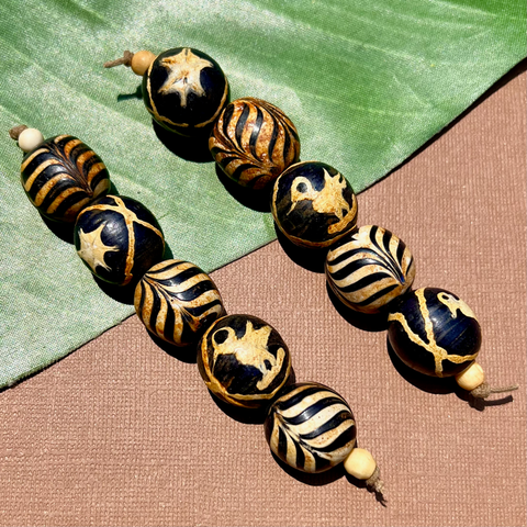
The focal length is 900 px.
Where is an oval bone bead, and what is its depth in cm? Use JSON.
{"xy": [243, 360], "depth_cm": 21.1}
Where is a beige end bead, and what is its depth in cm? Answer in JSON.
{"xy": [471, 377], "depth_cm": 22.2}
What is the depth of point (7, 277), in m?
0.231
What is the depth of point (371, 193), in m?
0.241
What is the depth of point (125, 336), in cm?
23.1
